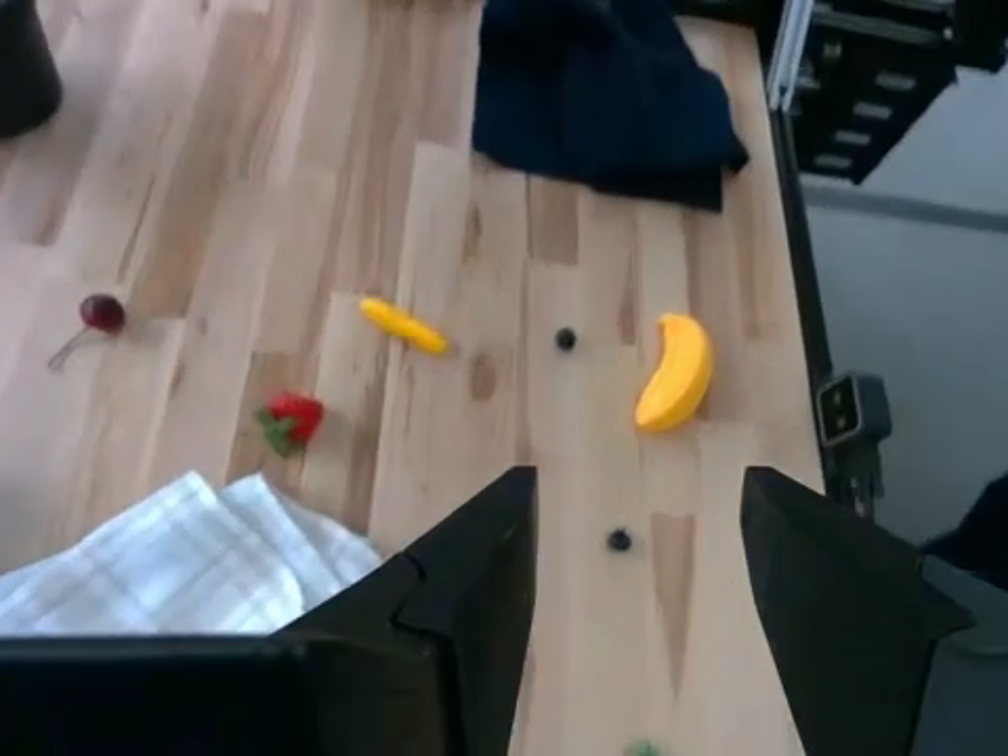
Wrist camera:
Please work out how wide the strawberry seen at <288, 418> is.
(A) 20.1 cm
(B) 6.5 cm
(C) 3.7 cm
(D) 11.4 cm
(C) 3.7 cm
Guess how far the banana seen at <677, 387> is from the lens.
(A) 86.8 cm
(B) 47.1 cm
(B) 47.1 cm
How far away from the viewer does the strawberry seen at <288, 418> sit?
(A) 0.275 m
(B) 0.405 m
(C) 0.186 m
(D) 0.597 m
(B) 0.405 m
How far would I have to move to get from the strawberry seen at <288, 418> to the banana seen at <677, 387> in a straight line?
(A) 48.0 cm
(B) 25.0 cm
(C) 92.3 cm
(B) 25.0 cm
